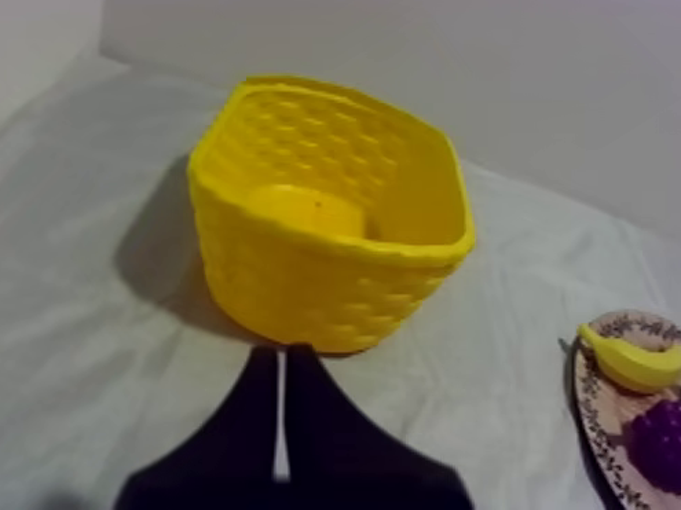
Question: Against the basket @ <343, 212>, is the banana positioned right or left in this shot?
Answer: Right

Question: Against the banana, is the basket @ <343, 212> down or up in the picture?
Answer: Up

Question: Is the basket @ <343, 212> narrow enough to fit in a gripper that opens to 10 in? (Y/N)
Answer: Y

